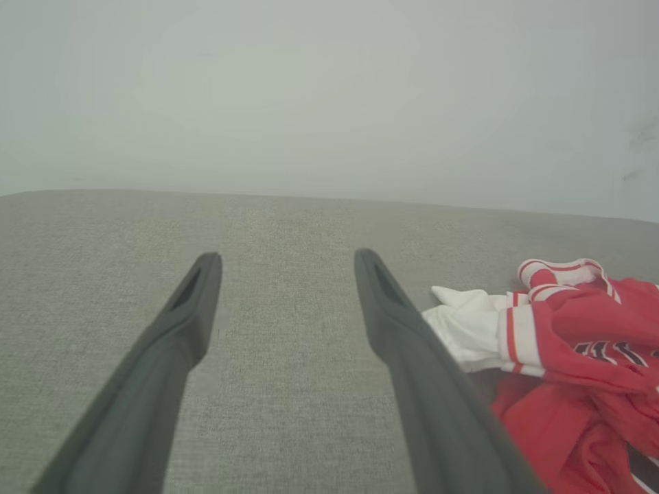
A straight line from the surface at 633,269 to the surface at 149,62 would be 71.8 cm long.
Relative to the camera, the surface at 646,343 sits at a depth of 20.9 cm.
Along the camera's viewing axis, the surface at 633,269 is 39.6 cm out.
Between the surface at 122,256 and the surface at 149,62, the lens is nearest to the surface at 122,256.
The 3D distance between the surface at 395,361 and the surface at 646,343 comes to 22.4 cm.
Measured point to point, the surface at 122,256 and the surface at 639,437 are 37.5 cm apart.
